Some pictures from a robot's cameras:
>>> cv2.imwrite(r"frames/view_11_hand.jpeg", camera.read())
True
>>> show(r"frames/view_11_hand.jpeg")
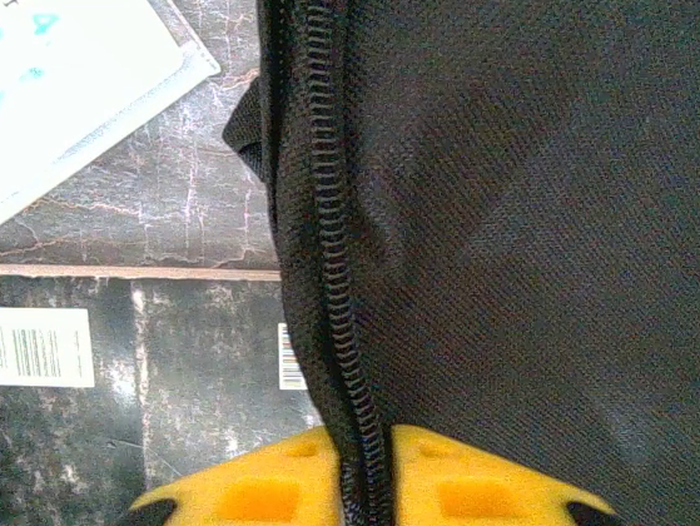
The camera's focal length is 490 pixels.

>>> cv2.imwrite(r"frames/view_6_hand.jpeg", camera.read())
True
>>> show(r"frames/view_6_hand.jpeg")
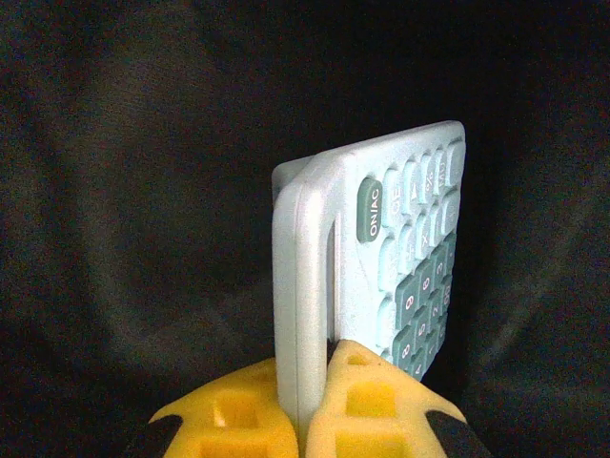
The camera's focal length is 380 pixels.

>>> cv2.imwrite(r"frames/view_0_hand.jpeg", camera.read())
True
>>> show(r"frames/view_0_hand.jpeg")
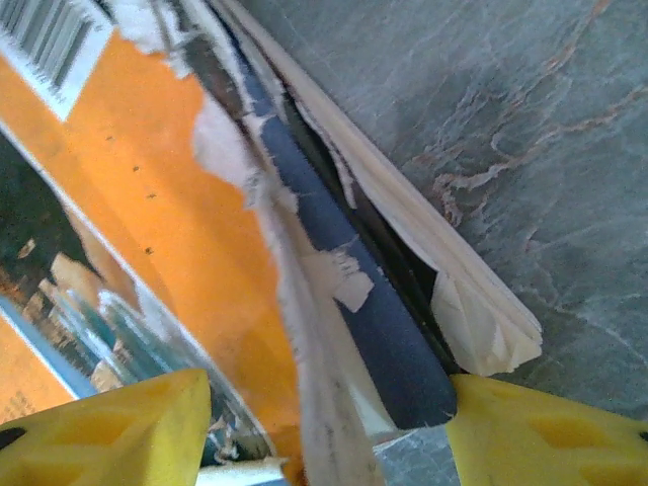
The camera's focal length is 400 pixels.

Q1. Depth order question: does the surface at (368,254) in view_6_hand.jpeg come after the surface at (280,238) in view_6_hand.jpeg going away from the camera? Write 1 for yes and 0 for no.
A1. 1

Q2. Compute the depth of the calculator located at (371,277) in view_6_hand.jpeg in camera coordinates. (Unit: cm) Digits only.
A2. 10.6

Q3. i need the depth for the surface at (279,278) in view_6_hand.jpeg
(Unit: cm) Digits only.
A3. 6.8

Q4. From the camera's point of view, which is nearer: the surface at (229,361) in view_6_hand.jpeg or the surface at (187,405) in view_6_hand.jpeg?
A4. surface at (187,405) in view_6_hand.jpeg

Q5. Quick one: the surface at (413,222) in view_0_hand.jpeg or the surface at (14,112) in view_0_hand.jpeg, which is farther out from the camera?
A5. surface at (14,112) in view_0_hand.jpeg

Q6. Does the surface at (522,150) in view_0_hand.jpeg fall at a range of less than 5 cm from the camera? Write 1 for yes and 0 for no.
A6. 0

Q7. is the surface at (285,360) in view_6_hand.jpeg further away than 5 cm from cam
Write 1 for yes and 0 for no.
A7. 1

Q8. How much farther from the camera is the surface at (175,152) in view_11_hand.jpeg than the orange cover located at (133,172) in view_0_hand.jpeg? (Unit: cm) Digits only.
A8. 8.3

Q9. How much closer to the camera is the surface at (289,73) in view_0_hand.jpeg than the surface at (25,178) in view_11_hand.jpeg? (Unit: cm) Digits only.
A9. 9.3

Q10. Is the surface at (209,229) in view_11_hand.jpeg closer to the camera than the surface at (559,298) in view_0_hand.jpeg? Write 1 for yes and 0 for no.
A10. 0

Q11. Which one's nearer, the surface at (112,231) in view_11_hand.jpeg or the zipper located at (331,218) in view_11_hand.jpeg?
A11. zipper located at (331,218) in view_11_hand.jpeg

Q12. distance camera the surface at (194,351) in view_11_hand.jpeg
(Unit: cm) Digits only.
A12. 17.6

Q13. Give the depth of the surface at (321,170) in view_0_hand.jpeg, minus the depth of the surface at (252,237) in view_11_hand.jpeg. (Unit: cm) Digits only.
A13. -10.2

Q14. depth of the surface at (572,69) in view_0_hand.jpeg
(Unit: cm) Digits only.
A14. 7.2

